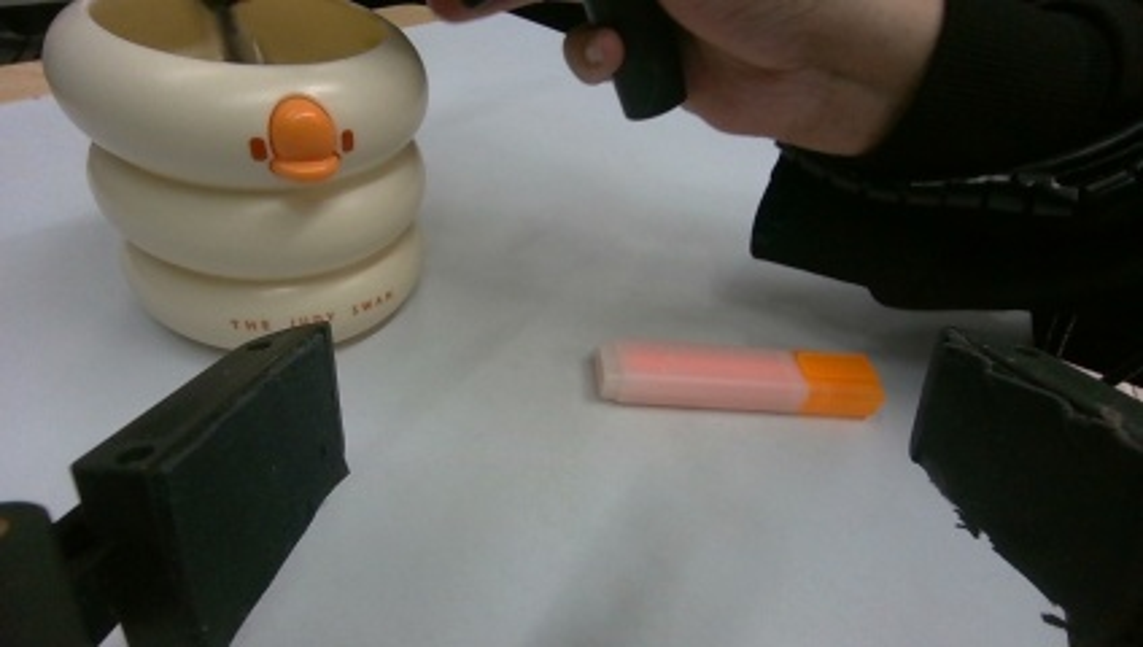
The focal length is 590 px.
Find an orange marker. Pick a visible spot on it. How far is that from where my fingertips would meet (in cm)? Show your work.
Where the fingertips would meet: pixel (621, 363), depth ≈ 11.4 cm
Orange marker: pixel (688, 376), depth ≈ 22.0 cm
Ahead = object depth - fingertip depth = 22.0 - 11.4 = 10.6 cm
Right of the fingertips ≈ 3.4 cm
Down from the fingertips ≈ 1.2 cm
Total distance = √(ahead² + right² + down²) = √(10.6² + 3.4² + 1.2²) = 11.2 cm
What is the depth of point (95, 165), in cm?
17.1
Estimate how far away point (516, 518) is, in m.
0.178
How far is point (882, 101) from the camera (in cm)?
18.2
